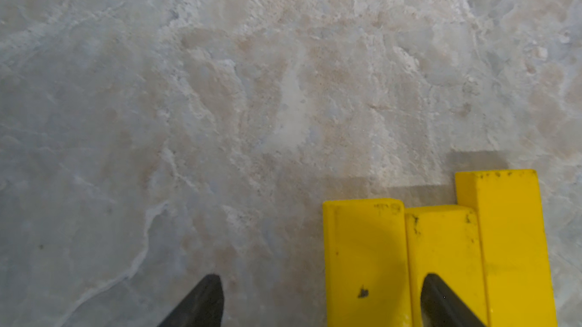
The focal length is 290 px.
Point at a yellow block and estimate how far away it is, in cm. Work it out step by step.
Location: (364, 225)
Edge pixels: (326, 289), (408, 286)
Size in the image = sqrt((408 - 326)^2 + (289 - 286)^2) = 82 px
True size ≈ 3.1 cm
Distance = focal length * true size / size in the image = 290 * 3.1 / 82 = 11.0 cm
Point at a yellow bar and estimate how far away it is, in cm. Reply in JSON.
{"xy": [501, 193], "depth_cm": 11.8}
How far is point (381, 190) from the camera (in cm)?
12.5
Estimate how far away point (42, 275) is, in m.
0.10
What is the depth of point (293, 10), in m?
0.13
